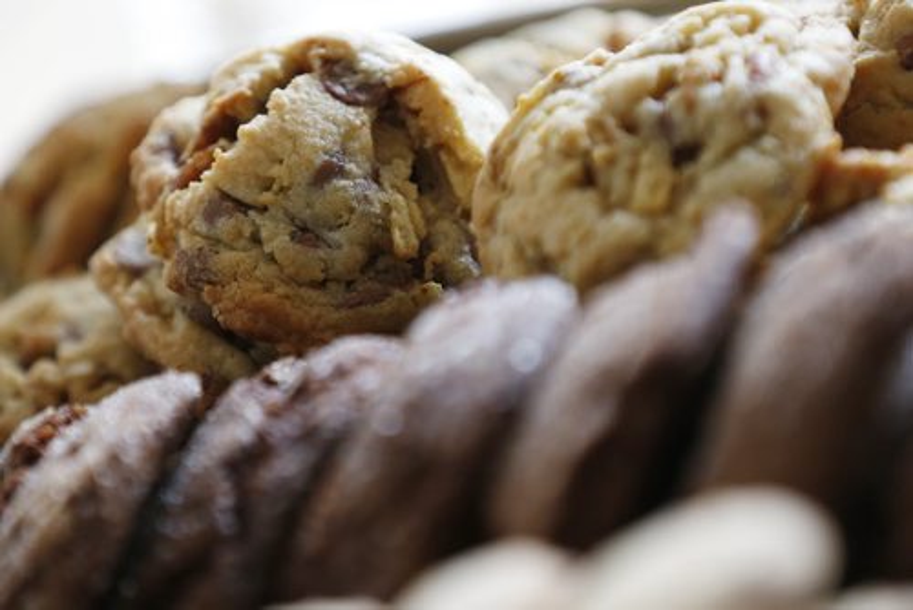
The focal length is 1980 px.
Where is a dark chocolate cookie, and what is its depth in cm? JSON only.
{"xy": [625, 391], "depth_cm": 27.5}
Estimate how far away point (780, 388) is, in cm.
27.0
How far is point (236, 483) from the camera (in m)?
0.306
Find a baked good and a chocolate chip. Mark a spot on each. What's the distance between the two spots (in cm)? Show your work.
Baked good: at (324, 189), depth ~ 37.7 cm
Chocolate chip: at (353, 86), depth ~ 38.5 cm
Difference across the image ~ 2.1 cm
Depth difference = 38.5 - 37.7 = 0.8 cm
Straight-line distance = sqrt(difference across the image**2 + depth difference**2) = sqrt(2.1**2 + 0.8**2) = 2.2 cm
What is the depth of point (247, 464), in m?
0.307
